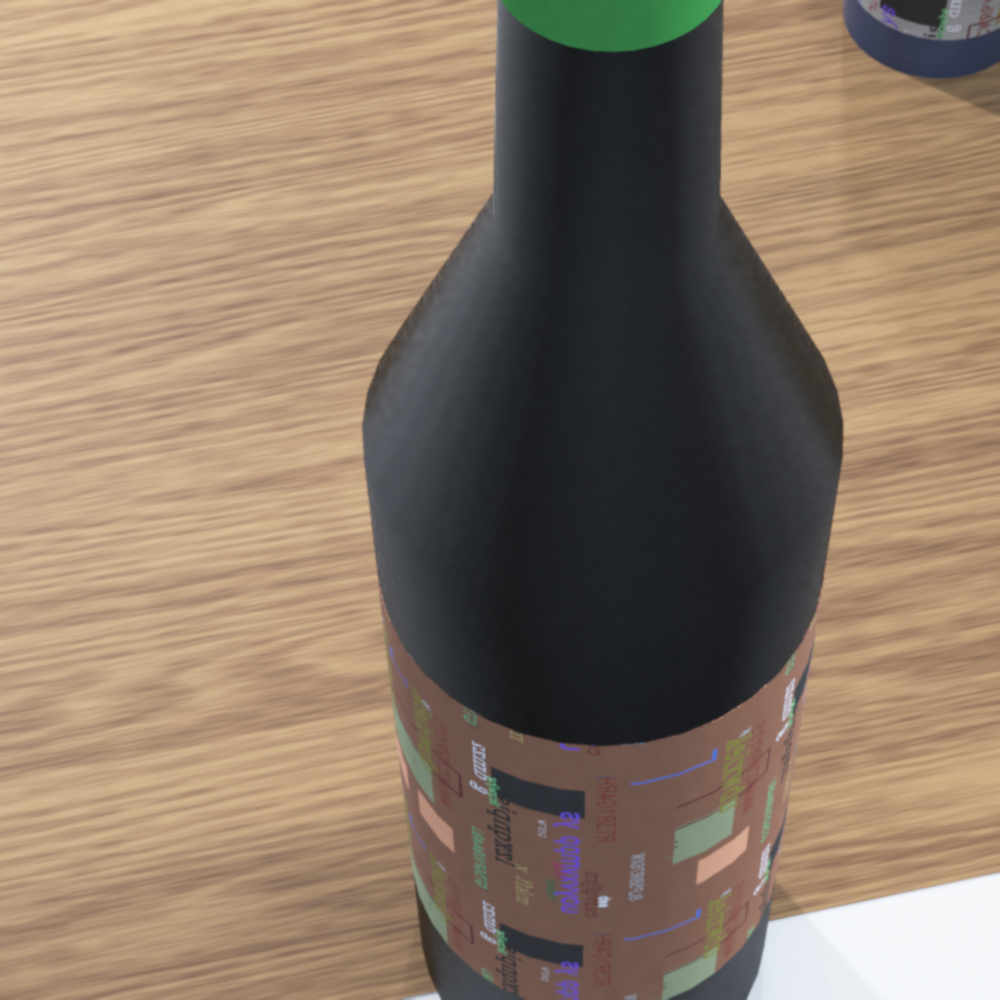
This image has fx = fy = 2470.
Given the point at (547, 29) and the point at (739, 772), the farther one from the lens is the point at (739, 772).
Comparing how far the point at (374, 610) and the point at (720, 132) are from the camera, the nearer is the point at (720, 132).
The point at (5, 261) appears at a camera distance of 653 mm.
